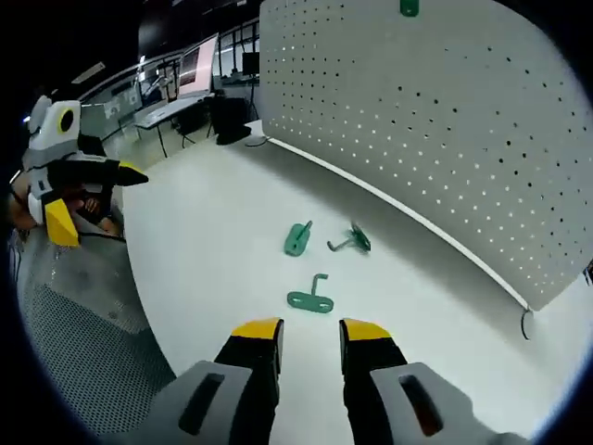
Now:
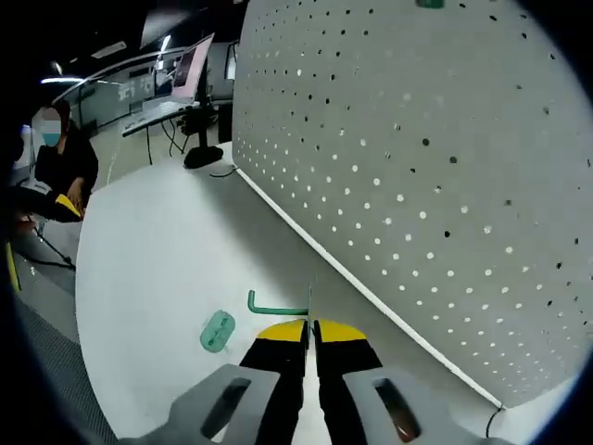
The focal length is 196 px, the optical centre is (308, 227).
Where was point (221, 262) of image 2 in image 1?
[285, 198]
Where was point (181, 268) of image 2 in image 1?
[250, 208]
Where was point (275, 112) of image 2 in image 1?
[308, 87]
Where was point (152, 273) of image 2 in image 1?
[222, 218]
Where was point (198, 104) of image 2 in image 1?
[214, 94]
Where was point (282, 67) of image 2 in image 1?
[309, 54]
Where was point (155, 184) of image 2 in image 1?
[195, 162]
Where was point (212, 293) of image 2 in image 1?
[285, 219]
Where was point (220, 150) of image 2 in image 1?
[248, 128]
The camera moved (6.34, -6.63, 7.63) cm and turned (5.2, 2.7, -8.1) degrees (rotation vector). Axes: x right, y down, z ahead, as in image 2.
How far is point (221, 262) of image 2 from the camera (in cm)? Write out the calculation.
Match in image 1: (285, 198)
Lens distortion: too large to triangulate
Depth by eye ≈ 22.5 cm
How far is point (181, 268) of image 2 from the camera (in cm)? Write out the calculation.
Match in image 1: (250, 208)
Lens distortion: too large to triangulate
Depth by eye ≈ 20.5 cm
